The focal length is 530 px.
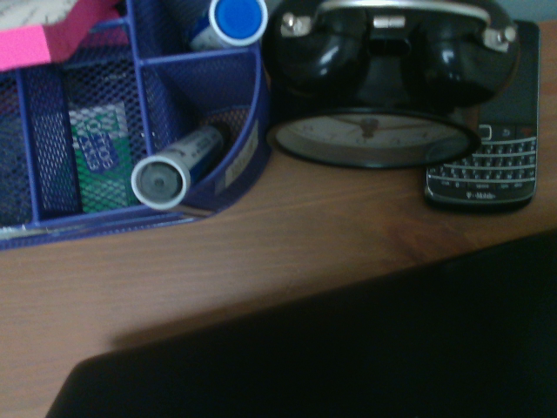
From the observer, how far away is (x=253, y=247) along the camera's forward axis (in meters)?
0.295

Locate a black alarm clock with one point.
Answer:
(383, 78)

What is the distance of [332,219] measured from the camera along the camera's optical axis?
295 mm

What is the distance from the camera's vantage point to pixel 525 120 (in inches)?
11.22

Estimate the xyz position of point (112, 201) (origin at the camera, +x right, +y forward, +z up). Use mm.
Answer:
(-90, 284, 1)

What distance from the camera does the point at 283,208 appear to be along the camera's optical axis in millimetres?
296

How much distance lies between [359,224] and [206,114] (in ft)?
0.346

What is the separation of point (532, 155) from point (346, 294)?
126mm

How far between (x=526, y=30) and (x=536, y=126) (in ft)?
0.173

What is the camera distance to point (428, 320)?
235 mm

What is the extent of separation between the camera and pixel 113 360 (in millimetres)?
257

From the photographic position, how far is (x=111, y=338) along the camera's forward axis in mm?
293

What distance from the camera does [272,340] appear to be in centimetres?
24.4

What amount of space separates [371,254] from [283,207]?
0.055 m

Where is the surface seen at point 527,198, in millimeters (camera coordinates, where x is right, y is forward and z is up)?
(132, 284, 3)
